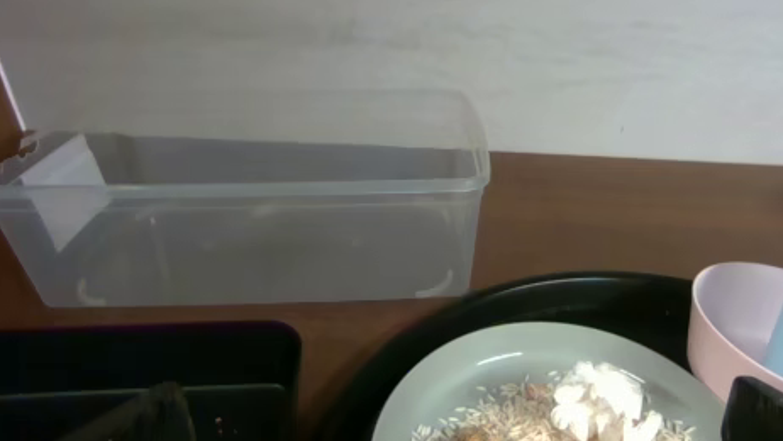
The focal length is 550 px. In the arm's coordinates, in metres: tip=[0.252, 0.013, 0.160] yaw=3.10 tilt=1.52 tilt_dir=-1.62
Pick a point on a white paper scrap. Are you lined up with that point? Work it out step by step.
White paper scrap: at (597, 401)
Where the gripper would land, going straight down: below the image
Gap right in the image ≈ 0.078 m
Gap up in the image ≈ 0.141 m
Image right, in the arm's axes = (cos(yaw), sin(yaw)) = (cos(3.10), sin(3.10)) = (-0.999, 0.042)
Image up, in the arm's axes = (-sin(yaw), cos(yaw)) = (-0.042, -0.999)
Move = gap right · image right + gap up · image up = 0.078 · (-0.999, 0.042) + 0.141 · (-0.042, -0.999) = (-0.084, -0.138) m
New position = tip + move = (0.252, 0.013) + (-0.084, -0.138) = (0.168, -0.125) m
Length of the move = √((-0.084)² + (-0.138)²) = 0.162 m
Lined up (within 0.02 m)? 0.162 ≥ 0.02, so no
